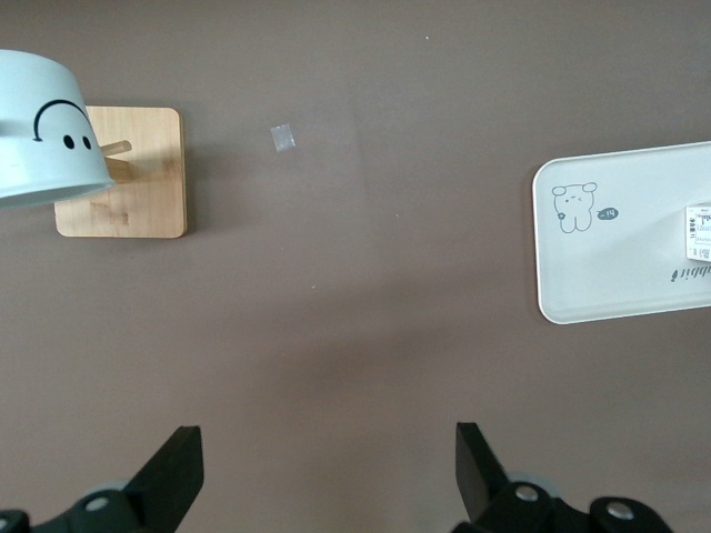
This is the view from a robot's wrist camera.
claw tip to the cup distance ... 27.0 centimeters
